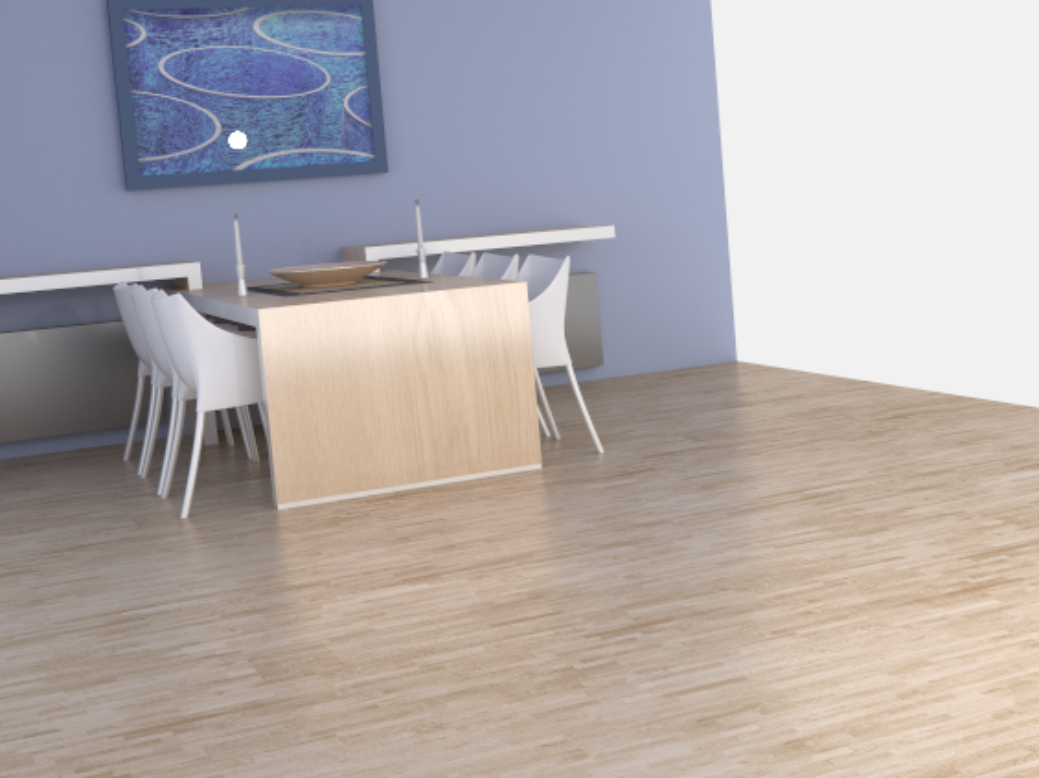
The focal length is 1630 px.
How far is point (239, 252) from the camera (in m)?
6.623
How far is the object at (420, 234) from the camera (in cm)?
698.4
